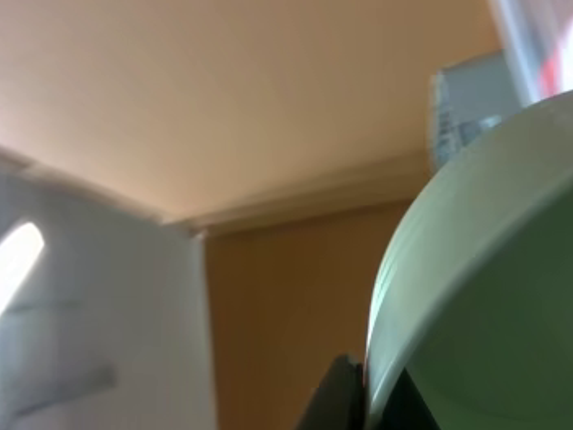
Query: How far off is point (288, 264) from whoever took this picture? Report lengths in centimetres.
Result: Depth: 119.6 cm.
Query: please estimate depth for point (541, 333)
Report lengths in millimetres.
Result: 134 mm, roughly.
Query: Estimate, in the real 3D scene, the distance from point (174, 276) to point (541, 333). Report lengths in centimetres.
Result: About 240.0 cm apart.
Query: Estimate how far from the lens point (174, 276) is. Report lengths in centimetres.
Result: It's about 245.9 cm away.
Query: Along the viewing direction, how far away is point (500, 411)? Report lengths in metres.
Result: 0.137 m from the camera.
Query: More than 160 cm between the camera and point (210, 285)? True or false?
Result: false
